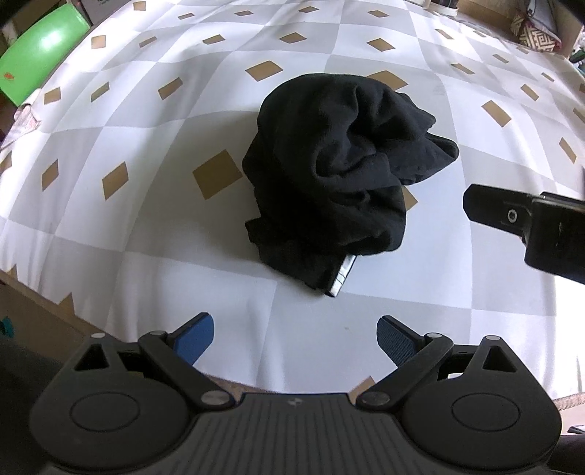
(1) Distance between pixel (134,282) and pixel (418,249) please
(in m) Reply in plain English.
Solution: They're about 0.265 meters apart.
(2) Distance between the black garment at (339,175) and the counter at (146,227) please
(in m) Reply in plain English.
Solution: They're about 0.206 meters apart.
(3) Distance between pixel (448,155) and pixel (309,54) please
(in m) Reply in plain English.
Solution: They're about 0.284 meters apart.
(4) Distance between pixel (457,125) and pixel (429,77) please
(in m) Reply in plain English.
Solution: They're about 0.108 meters apart.
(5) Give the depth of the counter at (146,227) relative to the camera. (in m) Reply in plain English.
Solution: The counter at (146,227) sits about 0.251 meters away.
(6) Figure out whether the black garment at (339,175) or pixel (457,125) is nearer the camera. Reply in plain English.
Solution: The nearer one is the black garment at (339,175).
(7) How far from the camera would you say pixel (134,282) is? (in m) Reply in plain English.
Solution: Its depth is about 0.231 meters.
